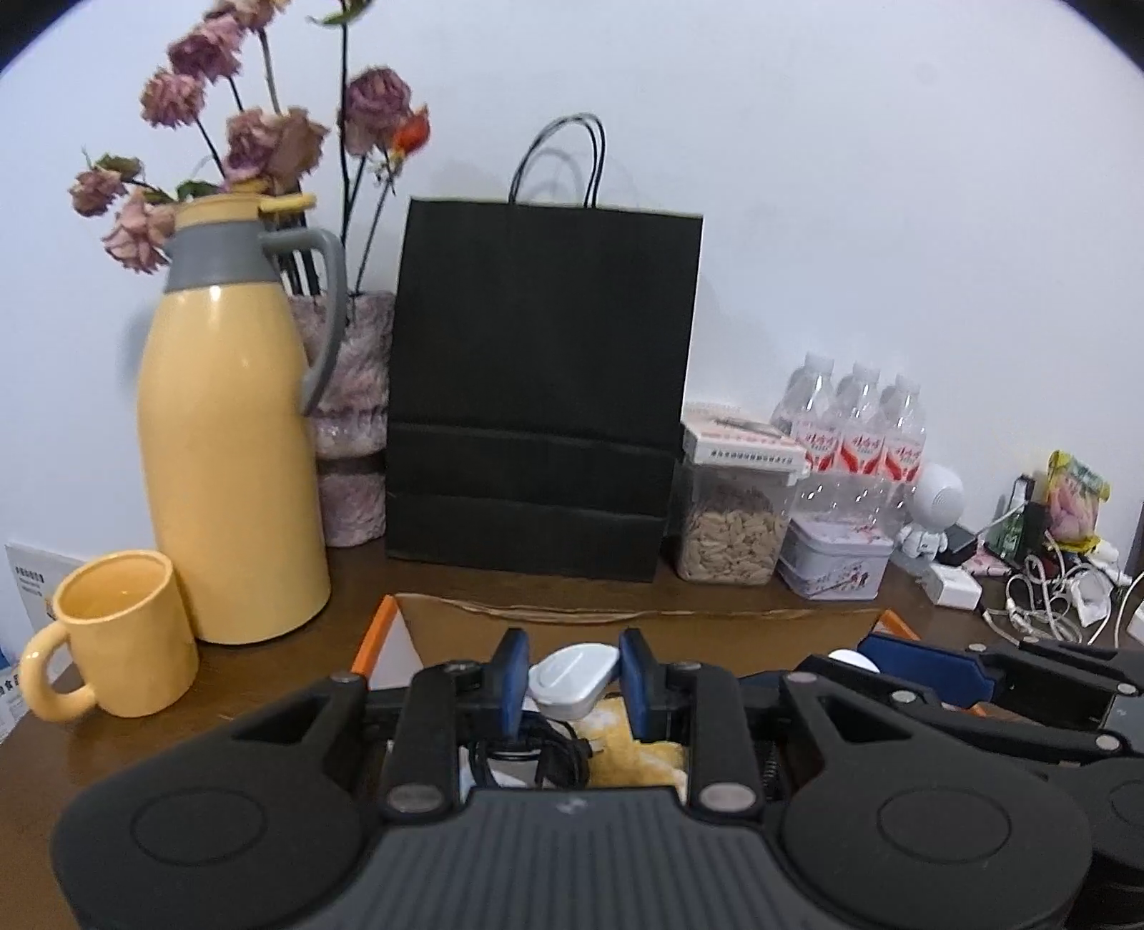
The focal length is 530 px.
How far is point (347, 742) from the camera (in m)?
0.08
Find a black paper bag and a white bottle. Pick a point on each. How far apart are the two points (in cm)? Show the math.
Black paper bag: at (542, 328), depth ≈ 41.7 cm
White bottle: at (859, 488), depth ≈ 52.9 cm
Gap in the image plane ≈ 36.4 cm
Depth gap = 52.9 - 41.7 = 11.2 cm
Distance = √(gap in the image plane² + depth gap²) = √(36.4² + 11.2²) = 38.1 cm
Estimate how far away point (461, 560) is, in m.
0.48
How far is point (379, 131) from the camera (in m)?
0.29
